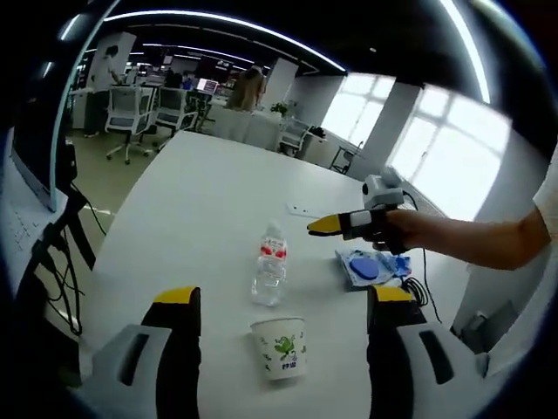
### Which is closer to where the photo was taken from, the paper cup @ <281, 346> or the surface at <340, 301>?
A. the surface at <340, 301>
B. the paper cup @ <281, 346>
B. the paper cup @ <281, 346>

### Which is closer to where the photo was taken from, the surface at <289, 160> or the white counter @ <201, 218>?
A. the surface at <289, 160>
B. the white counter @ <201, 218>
B. the white counter @ <201, 218>

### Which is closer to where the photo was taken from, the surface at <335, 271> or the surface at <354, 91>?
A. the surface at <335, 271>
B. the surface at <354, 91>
A. the surface at <335, 271>

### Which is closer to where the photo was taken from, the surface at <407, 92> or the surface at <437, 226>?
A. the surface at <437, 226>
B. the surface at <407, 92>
A. the surface at <437, 226>

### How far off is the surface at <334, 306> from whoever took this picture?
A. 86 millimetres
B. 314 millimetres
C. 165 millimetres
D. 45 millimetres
B. 314 millimetres

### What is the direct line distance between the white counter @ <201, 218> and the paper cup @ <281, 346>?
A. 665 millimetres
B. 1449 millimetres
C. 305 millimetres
C. 305 millimetres

